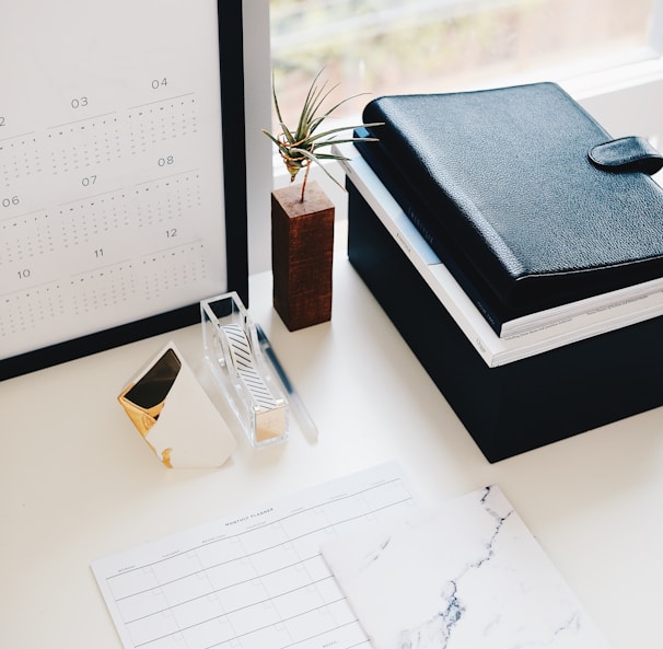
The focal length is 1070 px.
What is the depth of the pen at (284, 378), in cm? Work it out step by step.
Opposite edges: (254, 325), (317, 441)
Actual span across the line of sight ≈ 13.2 cm
Span in the image = √((317 - 254)² + (441 - 325)²) = 132 px
Depth = focal length × actual span / span in the image = 1070 × 13.2 / 132 = 107.0 cm
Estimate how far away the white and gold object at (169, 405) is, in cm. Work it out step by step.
Opposite edges: (150, 361), (222, 465)
Actual span across the line of sight ≈ 11.8 cm
Span in the image = √((222 - 150)² + (465 - 361)²) = 126 px
Depth = focal length × actual span / span in the image = 1070 × 11.8 / 126 = 100.2 cm
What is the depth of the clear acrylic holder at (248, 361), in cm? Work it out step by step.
Opposite edges: (212, 296), (273, 442)
Actual span across the line of sight ≈ 15.4 cm
Span in the image = √((273 - 212)² + (442 - 296)²) = 158 px
Depth = focal length × actual span / span in the image = 1070 × 15.4 / 158 = 104.3 cm
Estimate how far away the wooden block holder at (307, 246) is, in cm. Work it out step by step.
Opposite edges: (299, 184), (299, 330)
Actual span across the line of sight ≈ 14.8 cm
Span in the image = 330 - 184 = 146 px
Depth = focal length × actual span / span in the image = 1070 × 14.8 / 146 = 108.5 cm
